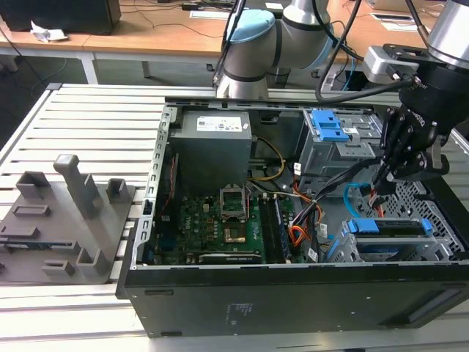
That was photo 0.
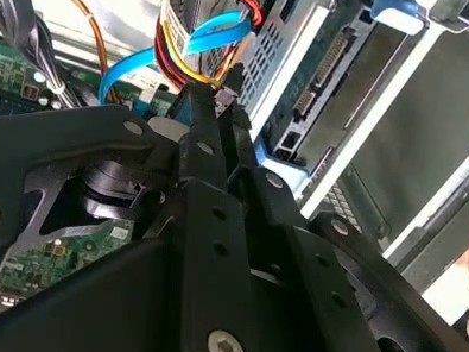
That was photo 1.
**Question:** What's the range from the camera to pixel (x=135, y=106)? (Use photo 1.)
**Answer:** Looks like 10.9 inches.

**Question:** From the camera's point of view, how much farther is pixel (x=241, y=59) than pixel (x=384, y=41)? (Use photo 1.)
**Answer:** 2.6 inches, approximately.

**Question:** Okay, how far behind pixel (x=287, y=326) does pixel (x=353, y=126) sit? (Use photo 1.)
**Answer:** Pixel (x=353, y=126) sits 4.4 inches further back.

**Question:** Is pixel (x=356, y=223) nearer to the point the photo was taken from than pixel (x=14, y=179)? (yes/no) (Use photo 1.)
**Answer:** No

